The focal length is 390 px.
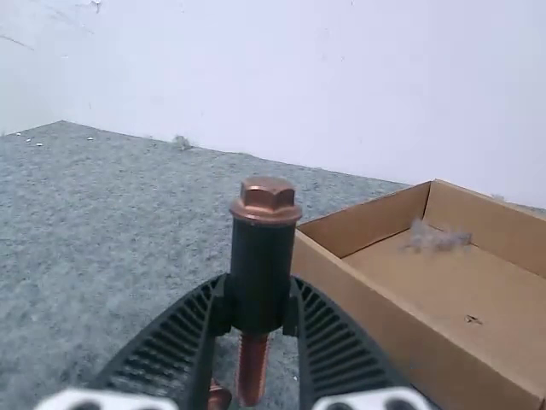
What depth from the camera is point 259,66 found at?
492 mm

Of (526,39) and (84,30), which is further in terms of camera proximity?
(84,30)

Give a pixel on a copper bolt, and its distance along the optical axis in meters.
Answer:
(267, 198), 0.110 meters

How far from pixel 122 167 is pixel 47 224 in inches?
5.76

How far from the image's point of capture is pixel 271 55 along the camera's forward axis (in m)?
0.478

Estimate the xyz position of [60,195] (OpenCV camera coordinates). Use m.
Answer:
(-0.234, -0.008, 0.434)

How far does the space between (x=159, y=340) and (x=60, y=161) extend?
0.523 m

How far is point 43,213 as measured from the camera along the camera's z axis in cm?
39.6

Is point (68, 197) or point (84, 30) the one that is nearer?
point (68, 197)

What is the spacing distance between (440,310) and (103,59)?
1.947ft

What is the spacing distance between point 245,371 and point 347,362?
5.6 cm

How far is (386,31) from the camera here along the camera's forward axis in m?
0.407

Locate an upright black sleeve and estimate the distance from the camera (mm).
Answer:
(260, 272), 114 mm

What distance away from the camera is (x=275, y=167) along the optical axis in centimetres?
51.3

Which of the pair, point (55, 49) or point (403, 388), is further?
point (55, 49)

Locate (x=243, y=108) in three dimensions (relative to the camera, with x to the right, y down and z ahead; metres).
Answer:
(-0.036, -0.128, 0.530)

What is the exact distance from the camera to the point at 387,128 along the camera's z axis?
1.478 ft

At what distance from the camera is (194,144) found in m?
0.599

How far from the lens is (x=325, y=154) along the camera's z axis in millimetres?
502
